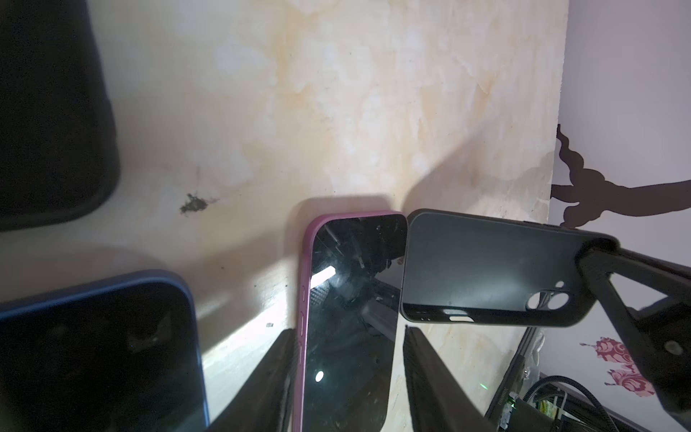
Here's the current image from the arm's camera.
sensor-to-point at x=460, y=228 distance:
165 millimeters
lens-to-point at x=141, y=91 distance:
71 millimeters
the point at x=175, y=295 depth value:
76 millimeters
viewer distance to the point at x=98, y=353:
66 millimeters
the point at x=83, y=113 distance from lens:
62 millimeters
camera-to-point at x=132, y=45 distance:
69 millimeters
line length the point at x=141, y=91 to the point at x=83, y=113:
15 millimeters
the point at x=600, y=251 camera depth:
167 millimeters
